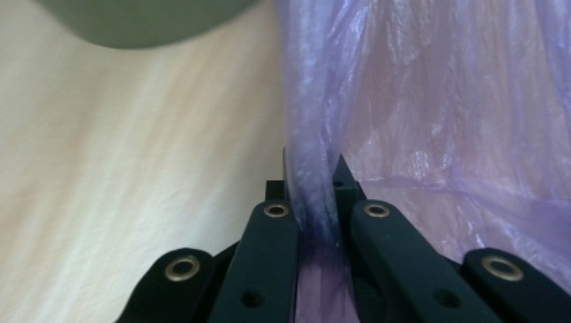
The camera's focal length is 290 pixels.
How far away from the viewer does the bucket @ <142, 20> sit?
About 141 millimeters

Of pixel <529, 174> and pixel <120, 69>, which sits deeper in the scene?
Pixel <120, 69>

distance from the bucket @ <142, 20> to pixel <120, 69>?
About 27 millimeters

Please report the distance between the lens and pixel <212, 150>.
About 128 millimeters

What depth does the camera see pixel <138, 154> at?
About 131 millimeters

distance camera pixel <410, 131>
About 121 millimeters

What's the as-the-crow-flies distance from pixel <373, 76> to pixel <529, 174>?
About 73 millimeters

distance from camera to pixel <373, 76>?
About 133 millimeters

